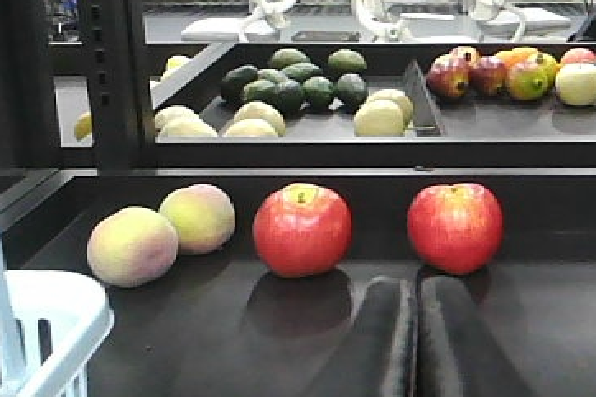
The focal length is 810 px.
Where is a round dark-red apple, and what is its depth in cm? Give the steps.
Position in the image: (453, 218)
Opposite edges: (407, 228), (502, 228)
Span in pixels = 502 − 407 = 95 px
True span ≈ 9.6 cm
Distance = focal length × true span ÷ span in pixels = 810 × 9.6 ÷ 95 = 81.9 cm
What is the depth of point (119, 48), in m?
0.918
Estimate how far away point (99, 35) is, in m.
0.907
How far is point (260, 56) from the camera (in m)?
1.691
